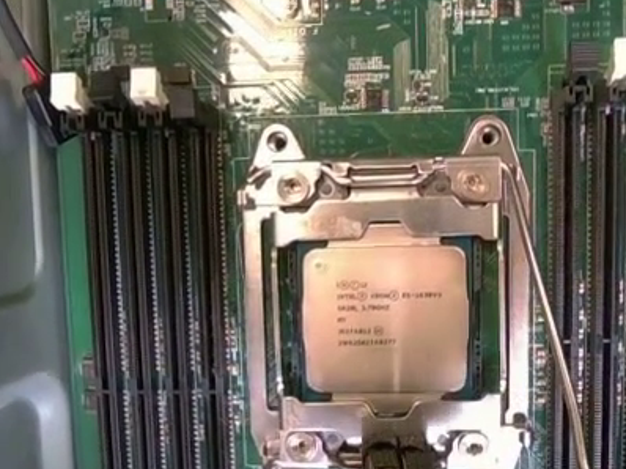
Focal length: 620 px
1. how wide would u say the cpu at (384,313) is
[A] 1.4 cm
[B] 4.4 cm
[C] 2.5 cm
B
